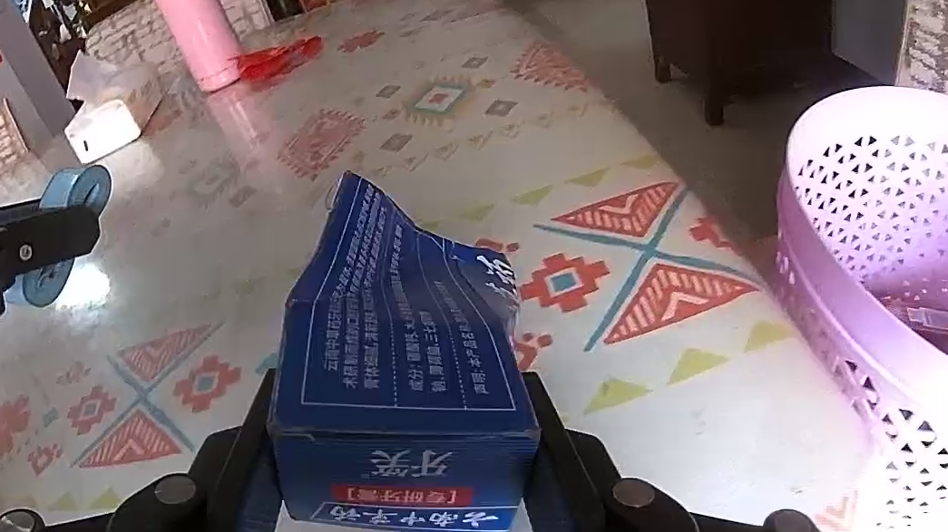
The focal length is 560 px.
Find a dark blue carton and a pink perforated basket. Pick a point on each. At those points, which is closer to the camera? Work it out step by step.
Dark blue carton: pixel (400, 420), depth: about 8.9 cm
Pink perforated basket: pixel (864, 175), depth: about 24.0 cm
Comparison: 8.9 < 24.0
Answer: dark blue carton
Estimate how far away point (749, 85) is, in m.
1.42
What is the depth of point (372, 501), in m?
0.09
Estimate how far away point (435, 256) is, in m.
0.14
